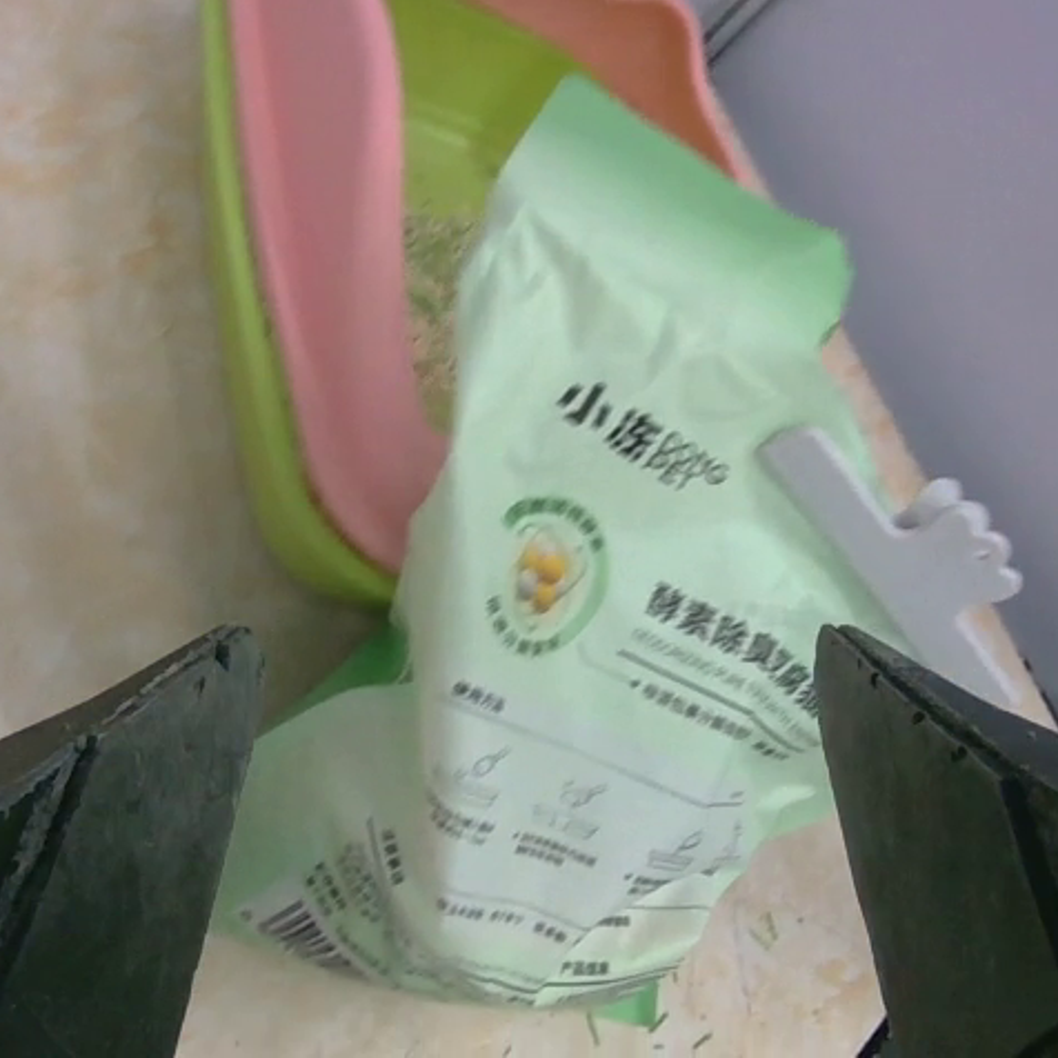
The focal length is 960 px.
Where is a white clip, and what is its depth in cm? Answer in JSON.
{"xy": [930, 556], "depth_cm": 32.3}
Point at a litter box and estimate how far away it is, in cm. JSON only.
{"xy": [392, 85], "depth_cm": 37.2}
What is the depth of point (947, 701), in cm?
11.0
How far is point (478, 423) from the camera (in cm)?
26.5
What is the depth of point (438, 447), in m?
0.37
